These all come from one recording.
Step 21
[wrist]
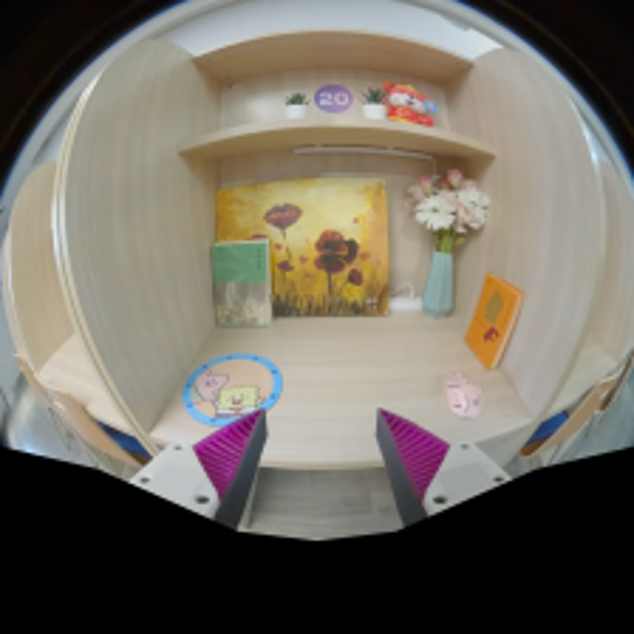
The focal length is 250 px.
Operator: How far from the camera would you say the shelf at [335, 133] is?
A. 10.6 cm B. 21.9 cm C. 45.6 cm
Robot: C. 45.6 cm
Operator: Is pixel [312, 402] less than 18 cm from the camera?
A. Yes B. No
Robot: B. No
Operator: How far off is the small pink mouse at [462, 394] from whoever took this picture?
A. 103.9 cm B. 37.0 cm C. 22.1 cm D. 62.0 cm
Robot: B. 37.0 cm
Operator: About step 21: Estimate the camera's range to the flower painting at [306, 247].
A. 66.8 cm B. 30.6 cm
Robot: A. 66.8 cm
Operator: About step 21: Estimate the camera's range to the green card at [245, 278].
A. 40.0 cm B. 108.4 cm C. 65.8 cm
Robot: C. 65.8 cm
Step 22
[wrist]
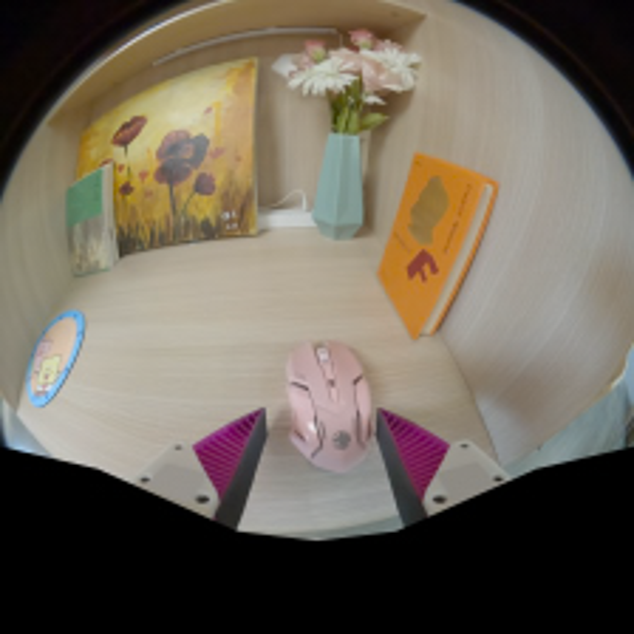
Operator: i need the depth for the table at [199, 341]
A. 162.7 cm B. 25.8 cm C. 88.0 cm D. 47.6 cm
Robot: B. 25.8 cm
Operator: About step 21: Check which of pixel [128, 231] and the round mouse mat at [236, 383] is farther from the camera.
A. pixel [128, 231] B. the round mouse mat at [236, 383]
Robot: B. the round mouse mat at [236, 383]
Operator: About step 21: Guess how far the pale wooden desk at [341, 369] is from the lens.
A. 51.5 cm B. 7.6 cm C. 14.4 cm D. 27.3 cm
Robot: A. 51.5 cm
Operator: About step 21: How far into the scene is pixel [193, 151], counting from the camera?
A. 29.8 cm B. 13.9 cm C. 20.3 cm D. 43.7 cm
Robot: D. 43.7 cm
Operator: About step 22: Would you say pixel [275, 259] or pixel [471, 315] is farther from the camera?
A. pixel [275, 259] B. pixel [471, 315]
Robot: A. pixel [275, 259]
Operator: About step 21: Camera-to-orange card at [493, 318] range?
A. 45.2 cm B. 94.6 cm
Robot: A. 45.2 cm
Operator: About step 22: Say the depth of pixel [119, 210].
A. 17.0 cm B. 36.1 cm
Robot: B. 36.1 cm
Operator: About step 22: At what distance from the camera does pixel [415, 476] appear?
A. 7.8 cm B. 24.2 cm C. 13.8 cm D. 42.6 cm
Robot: A. 7.8 cm
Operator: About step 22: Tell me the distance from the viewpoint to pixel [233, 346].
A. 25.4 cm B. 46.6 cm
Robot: A. 25.4 cm
